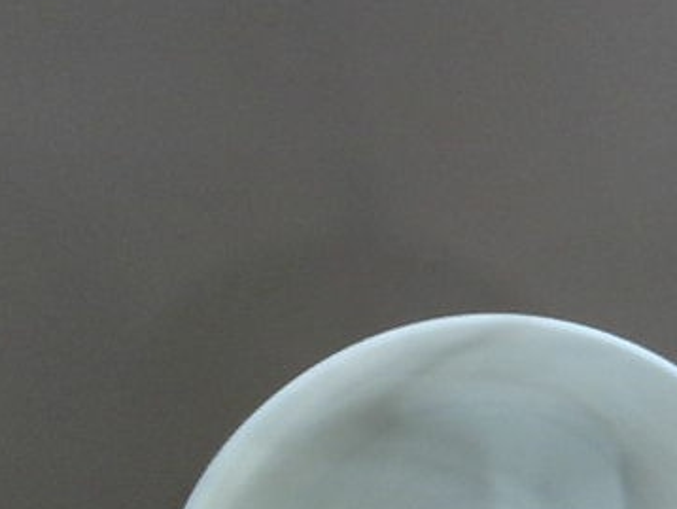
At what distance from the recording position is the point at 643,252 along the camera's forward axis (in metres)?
0.199

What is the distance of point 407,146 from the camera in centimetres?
20.6

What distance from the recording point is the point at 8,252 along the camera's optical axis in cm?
20.9

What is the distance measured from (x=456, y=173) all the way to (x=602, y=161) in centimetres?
3.4

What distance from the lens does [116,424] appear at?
201mm

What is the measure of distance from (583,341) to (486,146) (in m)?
0.067

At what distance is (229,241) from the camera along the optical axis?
206 mm

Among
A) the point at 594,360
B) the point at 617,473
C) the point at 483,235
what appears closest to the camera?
the point at 594,360

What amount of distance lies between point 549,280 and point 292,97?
74 millimetres

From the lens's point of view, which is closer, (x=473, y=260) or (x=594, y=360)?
(x=594, y=360)

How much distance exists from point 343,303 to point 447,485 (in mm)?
47

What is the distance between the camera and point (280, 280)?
20.3 cm

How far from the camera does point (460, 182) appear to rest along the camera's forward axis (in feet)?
0.669

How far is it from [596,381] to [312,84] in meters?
0.097

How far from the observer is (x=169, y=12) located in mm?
215

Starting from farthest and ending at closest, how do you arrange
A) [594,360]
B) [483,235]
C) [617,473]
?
[483,235]
[617,473]
[594,360]

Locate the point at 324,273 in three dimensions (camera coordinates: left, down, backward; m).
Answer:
(0.003, 0.004, -0.203)

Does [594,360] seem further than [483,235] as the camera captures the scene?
No

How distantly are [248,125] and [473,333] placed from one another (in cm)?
8.4

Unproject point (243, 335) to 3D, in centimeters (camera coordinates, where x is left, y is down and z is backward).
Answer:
(2.2, 1.9, -20.2)

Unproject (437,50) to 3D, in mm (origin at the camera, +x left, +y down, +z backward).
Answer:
(-24, -48, -209)

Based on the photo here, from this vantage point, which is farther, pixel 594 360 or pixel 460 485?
pixel 460 485

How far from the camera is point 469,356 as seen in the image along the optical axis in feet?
0.515
